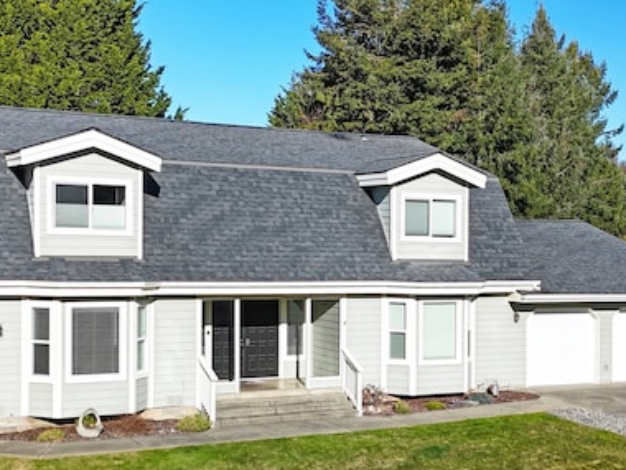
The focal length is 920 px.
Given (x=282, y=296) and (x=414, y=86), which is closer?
(x=282, y=296)

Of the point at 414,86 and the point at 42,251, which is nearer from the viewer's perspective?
the point at 42,251

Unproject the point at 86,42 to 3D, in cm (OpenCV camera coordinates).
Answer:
(-1062, -902, 4449)

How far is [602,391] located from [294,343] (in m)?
8.04

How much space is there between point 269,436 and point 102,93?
29.6 m

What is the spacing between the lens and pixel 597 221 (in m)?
51.3

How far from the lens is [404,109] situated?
45.7 metres

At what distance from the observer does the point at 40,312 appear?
59.7 feet

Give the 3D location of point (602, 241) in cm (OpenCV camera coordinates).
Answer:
(880, 19, 2768)

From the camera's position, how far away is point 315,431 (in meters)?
18.1

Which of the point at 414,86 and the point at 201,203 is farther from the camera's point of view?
the point at 414,86

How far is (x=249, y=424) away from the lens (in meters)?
18.9

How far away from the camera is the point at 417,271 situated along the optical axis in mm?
21368

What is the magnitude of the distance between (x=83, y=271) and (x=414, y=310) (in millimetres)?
7437

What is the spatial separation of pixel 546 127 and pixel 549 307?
30937 millimetres

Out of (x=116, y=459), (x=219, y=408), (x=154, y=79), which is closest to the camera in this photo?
(x=116, y=459)

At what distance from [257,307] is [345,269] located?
235 centimetres

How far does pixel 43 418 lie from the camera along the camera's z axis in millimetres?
18058

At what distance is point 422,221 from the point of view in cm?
2215

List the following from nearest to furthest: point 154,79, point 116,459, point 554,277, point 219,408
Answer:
point 116,459 < point 219,408 < point 554,277 < point 154,79

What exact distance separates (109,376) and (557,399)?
34.5ft

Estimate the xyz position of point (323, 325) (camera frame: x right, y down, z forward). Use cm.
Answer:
(25, 214, 2161)

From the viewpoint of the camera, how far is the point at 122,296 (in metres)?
18.5
